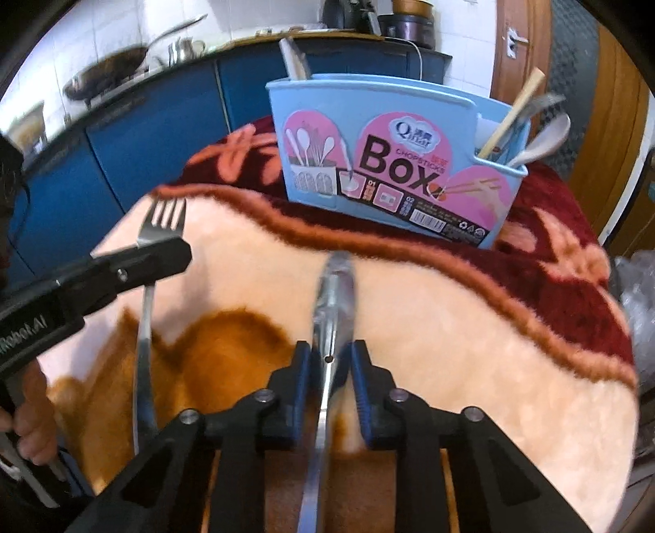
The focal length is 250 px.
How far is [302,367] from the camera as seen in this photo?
0.097m

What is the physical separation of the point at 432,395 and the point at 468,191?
0.414 ft

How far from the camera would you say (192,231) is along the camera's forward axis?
0.192 metres

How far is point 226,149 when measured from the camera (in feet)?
0.989

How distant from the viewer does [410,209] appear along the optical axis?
16.7 centimetres

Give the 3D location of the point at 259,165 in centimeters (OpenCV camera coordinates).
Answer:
(-8.1, -13.9, 26.3)

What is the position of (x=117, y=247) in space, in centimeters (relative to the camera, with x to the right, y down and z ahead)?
(-22.7, -4.0, 19.8)

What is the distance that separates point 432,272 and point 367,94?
118 millimetres

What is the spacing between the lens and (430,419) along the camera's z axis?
6.6 centimetres

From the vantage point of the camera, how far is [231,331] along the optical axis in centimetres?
13.5

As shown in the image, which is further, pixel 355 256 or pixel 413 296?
pixel 355 256

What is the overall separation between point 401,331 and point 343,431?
6.0cm

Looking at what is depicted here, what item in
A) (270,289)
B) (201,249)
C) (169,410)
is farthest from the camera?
(201,249)

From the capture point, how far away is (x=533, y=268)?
145mm

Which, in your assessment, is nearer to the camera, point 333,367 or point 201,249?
point 333,367

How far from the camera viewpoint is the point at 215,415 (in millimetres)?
71

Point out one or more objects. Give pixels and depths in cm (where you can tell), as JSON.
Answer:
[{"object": "fork", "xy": [161, 223]}, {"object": "wok", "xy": [111, 72]}, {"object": "blue utensil box", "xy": [393, 163], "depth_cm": 14.5}, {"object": "white spoon", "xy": [544, 139]}, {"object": "chopstick", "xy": [513, 112]}, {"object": "plush blanket", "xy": [470, 327], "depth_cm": 12.6}]

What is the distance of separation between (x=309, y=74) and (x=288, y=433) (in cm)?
24.6
